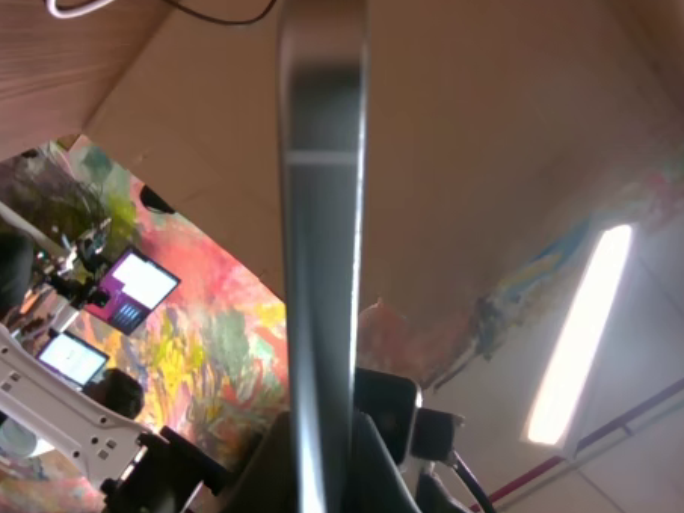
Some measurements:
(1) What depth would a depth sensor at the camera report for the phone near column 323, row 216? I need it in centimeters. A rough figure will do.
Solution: Around 5 centimeters
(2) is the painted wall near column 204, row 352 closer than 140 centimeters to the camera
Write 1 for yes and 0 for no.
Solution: 0
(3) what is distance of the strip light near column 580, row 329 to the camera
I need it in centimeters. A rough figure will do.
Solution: Around 199 centimeters
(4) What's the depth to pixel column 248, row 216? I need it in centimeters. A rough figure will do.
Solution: Around 95 centimeters
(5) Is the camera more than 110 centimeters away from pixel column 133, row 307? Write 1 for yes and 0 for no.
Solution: 1
